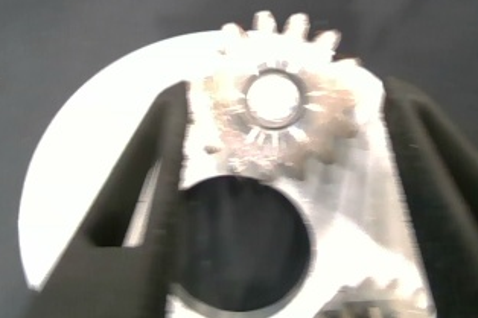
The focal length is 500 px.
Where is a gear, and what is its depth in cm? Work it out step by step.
Pixel: (279, 87)
Edges: (207, 94), (355, 98)
Size in the image = √((355 − 207)² + (98 − 94)²) = 148 px
True size ≈ 3.5 cm
Distance = focal length × true size / size in the image = 500 × 3.5 / 148 = 11.8 cm
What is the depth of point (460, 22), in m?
0.145
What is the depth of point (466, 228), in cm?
7.9
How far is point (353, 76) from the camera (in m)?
0.118
